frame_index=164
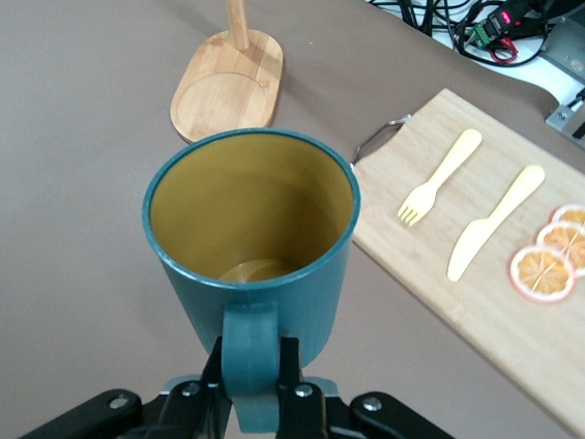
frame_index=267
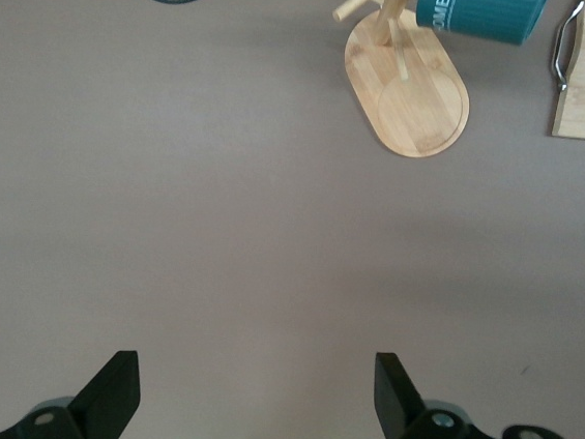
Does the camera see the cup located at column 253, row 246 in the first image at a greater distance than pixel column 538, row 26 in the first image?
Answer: No.
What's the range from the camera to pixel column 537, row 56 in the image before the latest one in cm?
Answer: The depth is 58.1 cm.
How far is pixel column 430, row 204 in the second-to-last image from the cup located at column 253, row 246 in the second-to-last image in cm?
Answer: Around 27.6 cm.
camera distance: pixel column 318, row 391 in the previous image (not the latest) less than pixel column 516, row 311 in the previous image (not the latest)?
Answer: Yes.
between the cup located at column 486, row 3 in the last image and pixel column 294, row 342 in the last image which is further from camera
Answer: The farther one is pixel column 294, row 342 in the last image.
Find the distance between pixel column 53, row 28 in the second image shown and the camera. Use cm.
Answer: That's 61.7 cm.
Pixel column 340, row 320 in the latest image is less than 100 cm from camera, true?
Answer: Yes.
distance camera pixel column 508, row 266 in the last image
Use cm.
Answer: 61.5 cm or so.
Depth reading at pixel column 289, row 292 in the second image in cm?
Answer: About 64.8 cm.
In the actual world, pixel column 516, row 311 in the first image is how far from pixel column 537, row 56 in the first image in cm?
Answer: It's about 39.7 cm.
